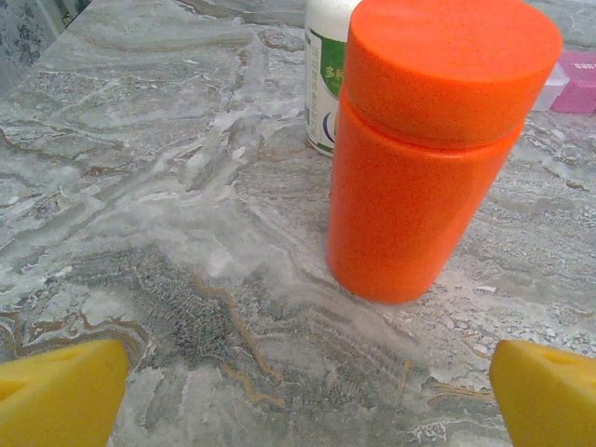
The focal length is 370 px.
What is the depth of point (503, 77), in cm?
7.6
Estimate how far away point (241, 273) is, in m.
0.171
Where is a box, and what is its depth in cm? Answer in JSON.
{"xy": [575, 98], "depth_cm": 23.2}
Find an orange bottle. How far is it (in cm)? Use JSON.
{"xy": [445, 74], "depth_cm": 7.6}
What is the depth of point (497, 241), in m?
0.181
